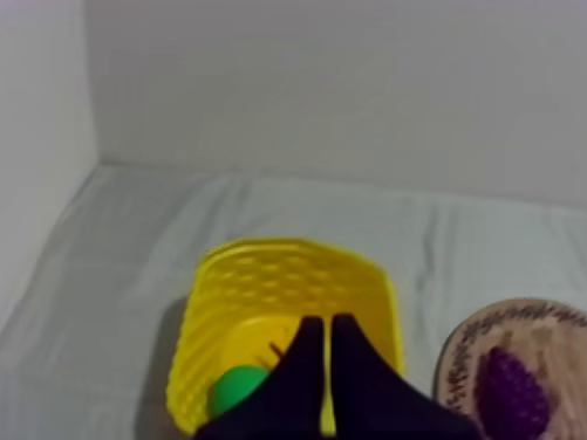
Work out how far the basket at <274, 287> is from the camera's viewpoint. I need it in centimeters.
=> 50.7 centimeters.
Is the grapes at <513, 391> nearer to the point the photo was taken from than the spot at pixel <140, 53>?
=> Yes.
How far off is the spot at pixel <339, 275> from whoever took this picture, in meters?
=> 0.482 meters.
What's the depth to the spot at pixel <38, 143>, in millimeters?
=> 555 millimeters.
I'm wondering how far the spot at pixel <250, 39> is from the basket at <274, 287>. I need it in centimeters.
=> 36.0 centimeters.
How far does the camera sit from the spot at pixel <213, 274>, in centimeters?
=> 45.9 centimeters.
